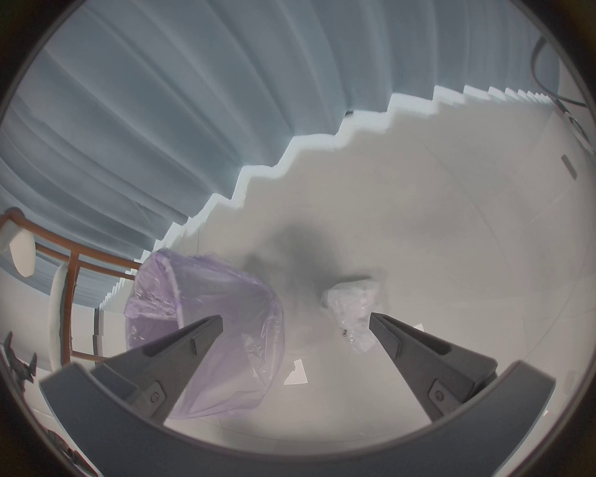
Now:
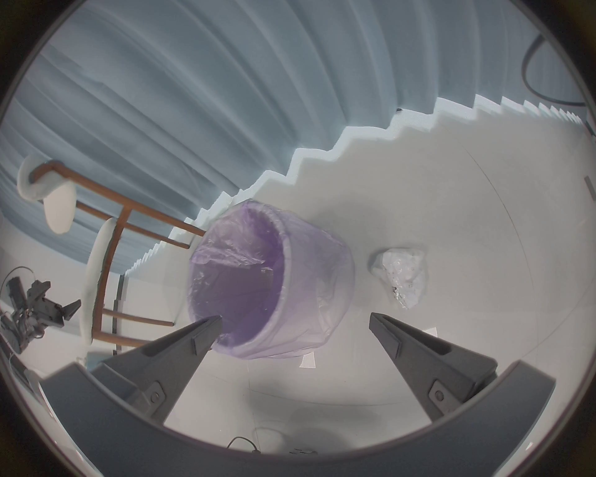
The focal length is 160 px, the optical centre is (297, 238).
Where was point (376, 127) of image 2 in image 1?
[325, 134]
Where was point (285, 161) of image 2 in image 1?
[229, 184]
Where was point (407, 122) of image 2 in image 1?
[358, 124]
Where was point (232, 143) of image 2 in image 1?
[171, 170]
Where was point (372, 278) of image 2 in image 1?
[322, 315]
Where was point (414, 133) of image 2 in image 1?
[367, 136]
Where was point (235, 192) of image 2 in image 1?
[184, 220]
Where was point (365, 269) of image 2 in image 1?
[314, 304]
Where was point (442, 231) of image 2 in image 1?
[403, 250]
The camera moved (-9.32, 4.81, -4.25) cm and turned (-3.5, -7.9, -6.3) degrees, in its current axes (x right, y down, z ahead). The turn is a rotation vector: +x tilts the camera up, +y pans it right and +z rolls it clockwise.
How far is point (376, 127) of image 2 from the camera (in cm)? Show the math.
Same point in image 1: (325, 134)
Lens distortion: too large to triangulate
Depth ≈ 44.4 cm
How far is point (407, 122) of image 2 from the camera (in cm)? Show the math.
Same point in image 1: (358, 124)
Lens distortion: too large to triangulate
Depth ≈ 42.8 cm
